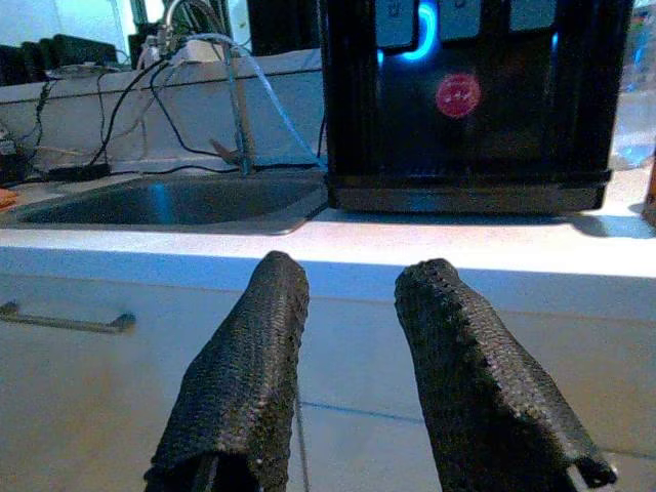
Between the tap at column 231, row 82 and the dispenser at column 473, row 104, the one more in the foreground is the dispenser.
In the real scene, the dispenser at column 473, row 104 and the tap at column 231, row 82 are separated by 53.5cm, point to point.
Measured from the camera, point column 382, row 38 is 42.6cm away.
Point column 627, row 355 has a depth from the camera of 29.1cm.
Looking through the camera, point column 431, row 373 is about 8.1cm away.
